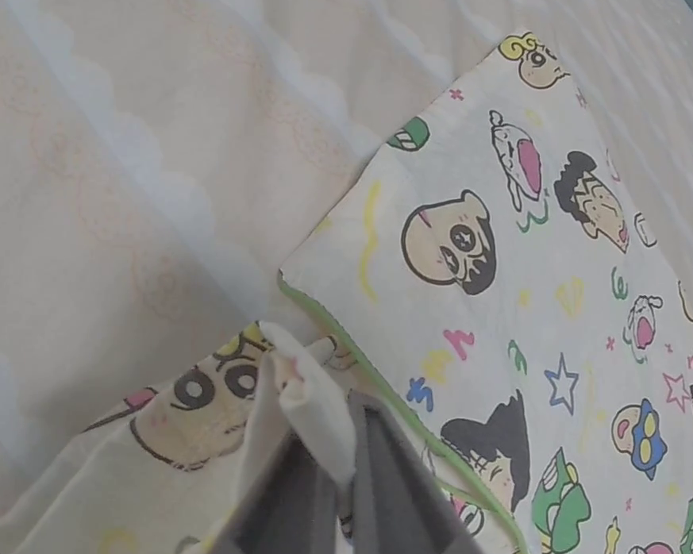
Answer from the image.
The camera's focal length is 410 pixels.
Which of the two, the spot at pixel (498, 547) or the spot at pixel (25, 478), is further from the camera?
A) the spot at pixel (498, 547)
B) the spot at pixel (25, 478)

A

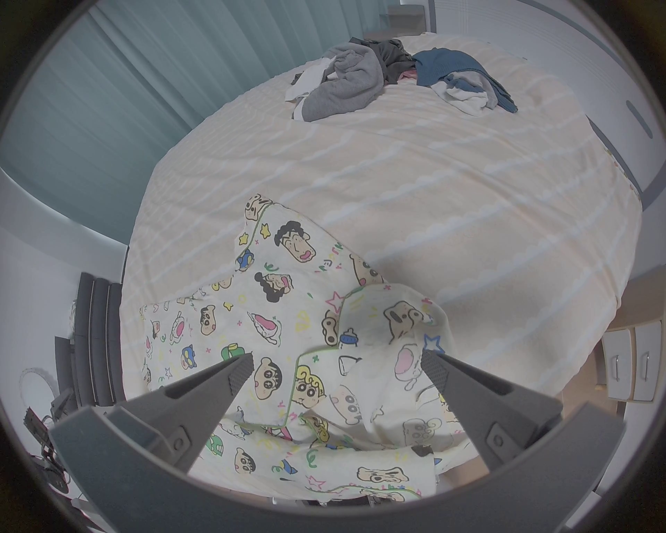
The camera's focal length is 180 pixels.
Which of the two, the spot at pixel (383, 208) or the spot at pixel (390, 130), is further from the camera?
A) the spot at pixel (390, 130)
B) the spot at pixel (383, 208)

A

